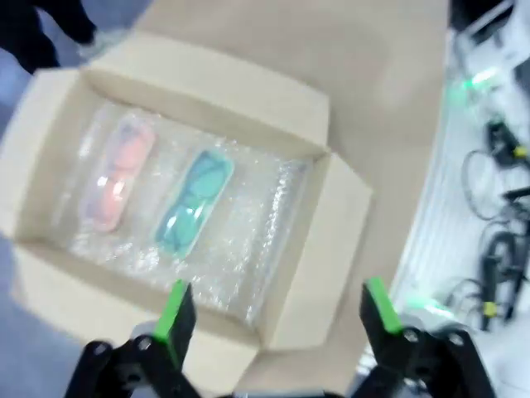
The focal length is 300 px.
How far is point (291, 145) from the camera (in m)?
0.406
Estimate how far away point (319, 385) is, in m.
0.423
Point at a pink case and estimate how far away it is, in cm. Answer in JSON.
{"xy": [117, 176], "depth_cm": 40.9}
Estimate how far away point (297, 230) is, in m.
0.372
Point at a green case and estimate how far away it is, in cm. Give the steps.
Location: (192, 201)
Endpoints: (167, 250), (220, 153)
Size in pixels = √((220 − 167)² + (250 − 153)²) = 111 px
Real size ≈ 15.4 cm
Depth = focal length × real size ÷ size in pixels = 300 × 15.4 ÷ 111 = 41.6 cm
